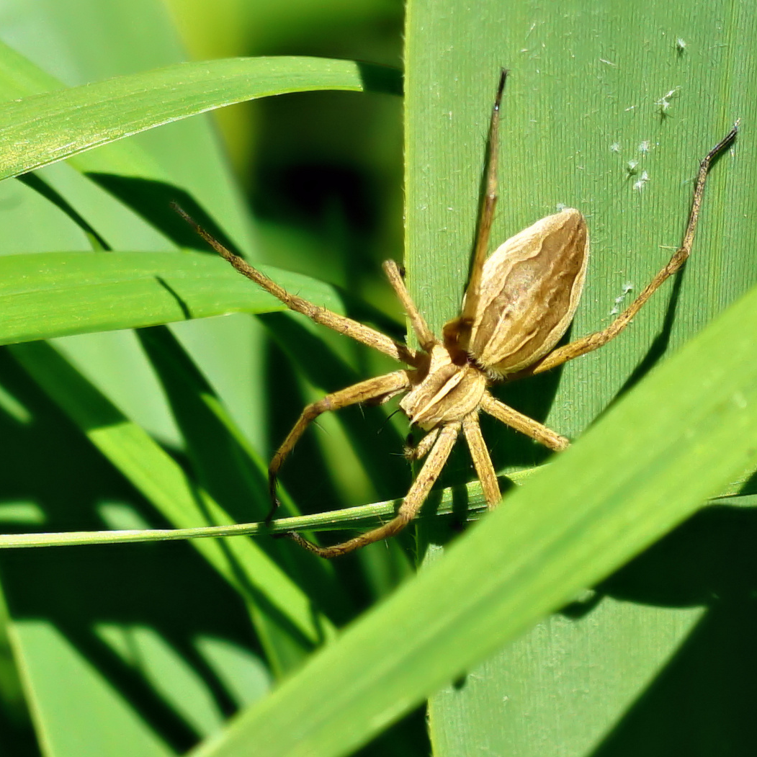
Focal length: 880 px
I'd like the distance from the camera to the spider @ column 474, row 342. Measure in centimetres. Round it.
5 centimetres

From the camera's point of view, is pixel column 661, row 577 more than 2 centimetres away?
yes

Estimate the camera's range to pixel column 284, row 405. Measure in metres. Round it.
0.05 metres

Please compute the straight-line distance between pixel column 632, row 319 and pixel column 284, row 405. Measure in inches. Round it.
1 inch

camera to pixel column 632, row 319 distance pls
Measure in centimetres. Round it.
4 centimetres

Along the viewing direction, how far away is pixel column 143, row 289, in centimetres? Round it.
4 centimetres

